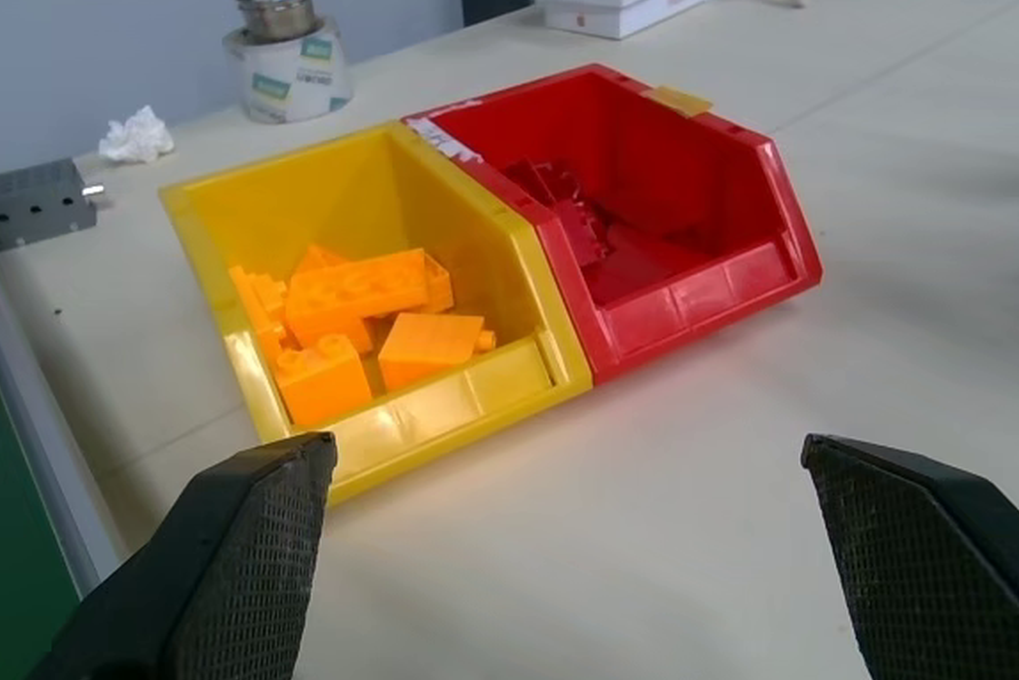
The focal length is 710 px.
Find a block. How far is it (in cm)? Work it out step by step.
Position in the image: (428, 343)
Endpoints: (379, 359), (484, 319)
Size in pixels = sqrt((484 - 379)**2 + (359 - 319)**2) = 112 px
Real size ~ 4.5 cm
Distance from the camera = focal length * real size / size in pixels = 710 * 4.5 / 112 = 28.5 cm
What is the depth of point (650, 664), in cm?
20.5
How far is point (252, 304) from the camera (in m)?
0.276
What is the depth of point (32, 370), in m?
0.240
